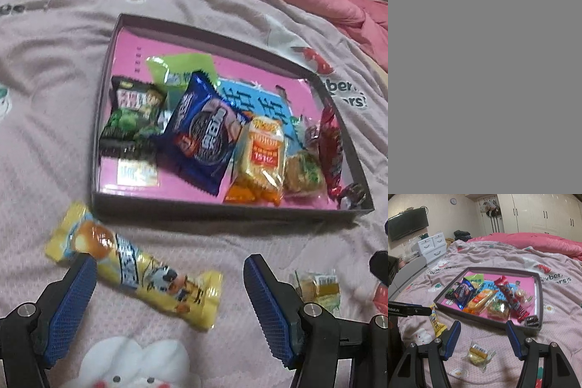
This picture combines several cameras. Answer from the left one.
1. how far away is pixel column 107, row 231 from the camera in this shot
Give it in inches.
roughly 6 inches
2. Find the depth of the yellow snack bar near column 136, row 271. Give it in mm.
roughly 147 millimetres
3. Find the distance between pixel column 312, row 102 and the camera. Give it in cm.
roughly 34 centimetres
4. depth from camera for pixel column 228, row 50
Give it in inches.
roughly 12 inches
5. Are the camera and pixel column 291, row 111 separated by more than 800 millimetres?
no
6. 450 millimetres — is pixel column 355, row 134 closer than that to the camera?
yes
